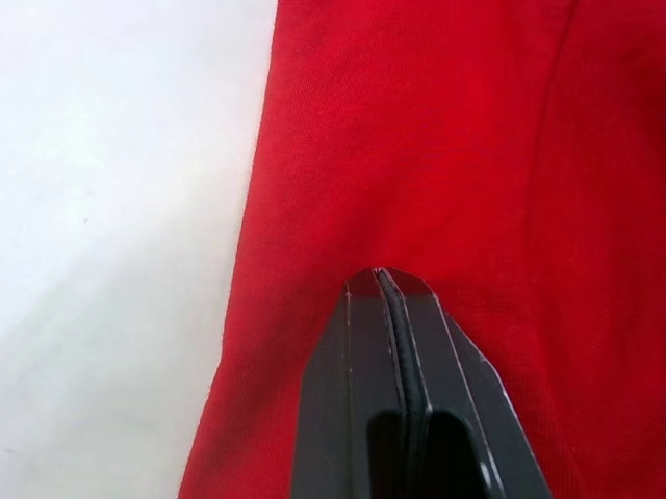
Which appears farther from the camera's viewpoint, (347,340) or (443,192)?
(443,192)

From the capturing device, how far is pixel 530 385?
8.0 centimetres

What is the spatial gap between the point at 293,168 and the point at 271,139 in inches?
0.49

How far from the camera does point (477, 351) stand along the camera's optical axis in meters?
0.067

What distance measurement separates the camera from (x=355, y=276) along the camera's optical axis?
0.088m

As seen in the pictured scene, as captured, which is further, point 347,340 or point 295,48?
point 295,48

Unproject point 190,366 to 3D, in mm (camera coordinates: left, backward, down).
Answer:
(31, -90, 26)

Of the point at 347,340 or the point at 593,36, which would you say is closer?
the point at 347,340

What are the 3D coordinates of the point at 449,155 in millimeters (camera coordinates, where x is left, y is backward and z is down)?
(-29, -102, -23)

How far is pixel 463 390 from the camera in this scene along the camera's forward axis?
0.059m

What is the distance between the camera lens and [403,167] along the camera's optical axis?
0.332 ft

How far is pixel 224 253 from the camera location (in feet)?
0.329

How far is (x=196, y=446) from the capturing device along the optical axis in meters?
0.084

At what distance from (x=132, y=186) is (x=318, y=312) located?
0.227ft

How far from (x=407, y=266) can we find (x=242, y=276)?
38 millimetres

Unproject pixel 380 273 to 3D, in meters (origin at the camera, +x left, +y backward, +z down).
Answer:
(-0.010, -0.086, 0.005)

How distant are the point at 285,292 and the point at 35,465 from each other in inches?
2.67

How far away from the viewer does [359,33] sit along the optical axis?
112mm

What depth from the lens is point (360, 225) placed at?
3.80 inches

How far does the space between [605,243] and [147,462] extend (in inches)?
4.38

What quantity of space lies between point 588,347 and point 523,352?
0.049 feet
